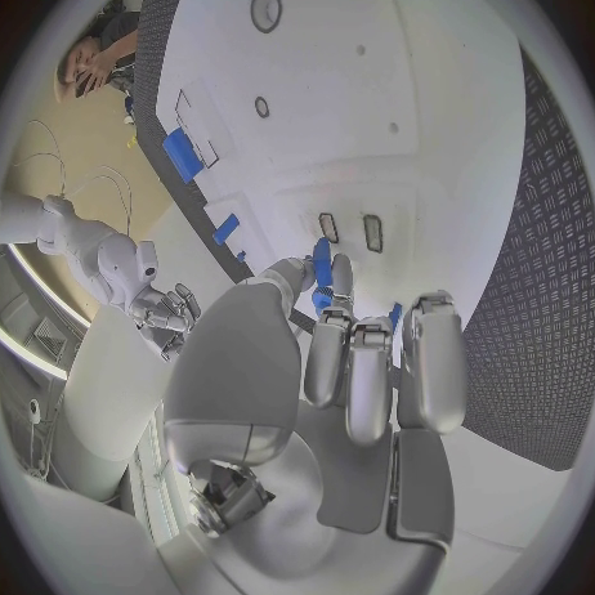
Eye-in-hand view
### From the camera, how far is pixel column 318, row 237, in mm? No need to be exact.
147

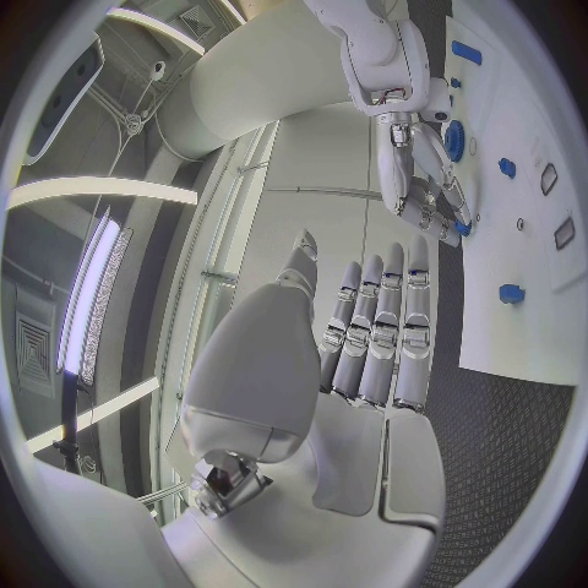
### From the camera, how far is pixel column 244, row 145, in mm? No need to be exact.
1971

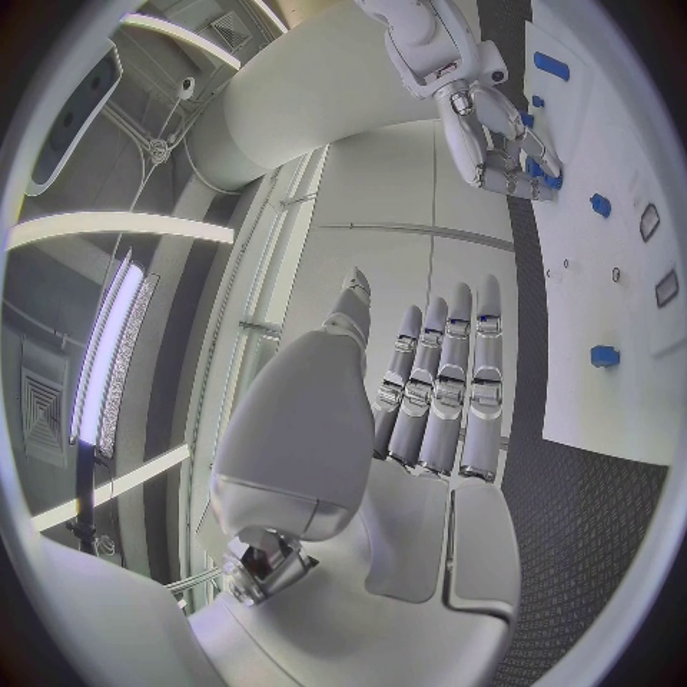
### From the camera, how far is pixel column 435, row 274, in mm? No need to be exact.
919

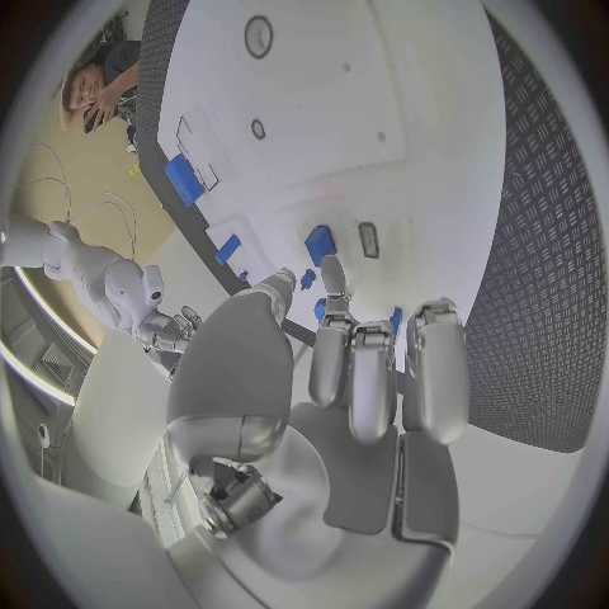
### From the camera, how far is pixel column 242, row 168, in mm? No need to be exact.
131

